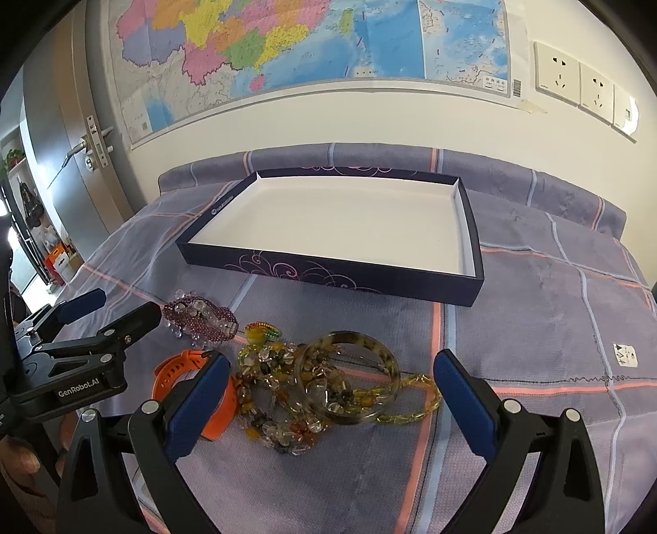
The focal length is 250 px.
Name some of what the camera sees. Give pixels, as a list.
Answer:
- coloured wall map (288,41)

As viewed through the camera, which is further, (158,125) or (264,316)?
(158,125)

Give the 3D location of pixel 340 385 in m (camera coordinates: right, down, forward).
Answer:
(0.006, 0.059, 0.138)

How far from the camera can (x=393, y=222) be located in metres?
0.259

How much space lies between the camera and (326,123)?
1.163 ft

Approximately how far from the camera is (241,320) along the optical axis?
0.633 feet

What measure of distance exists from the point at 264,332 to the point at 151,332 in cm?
12.4

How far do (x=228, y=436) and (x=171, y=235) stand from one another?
294 mm

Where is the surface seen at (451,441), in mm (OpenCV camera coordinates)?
(68, 89, 110)

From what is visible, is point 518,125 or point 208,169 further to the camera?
point 208,169

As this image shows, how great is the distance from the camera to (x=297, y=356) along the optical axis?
0.493 feet

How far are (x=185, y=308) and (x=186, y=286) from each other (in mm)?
59

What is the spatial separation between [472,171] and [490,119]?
0.094 metres

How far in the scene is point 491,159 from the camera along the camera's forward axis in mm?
293

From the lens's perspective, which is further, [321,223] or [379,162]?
[379,162]

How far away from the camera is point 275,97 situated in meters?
0.339

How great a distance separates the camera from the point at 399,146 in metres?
0.338

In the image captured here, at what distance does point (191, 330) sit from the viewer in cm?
17.5
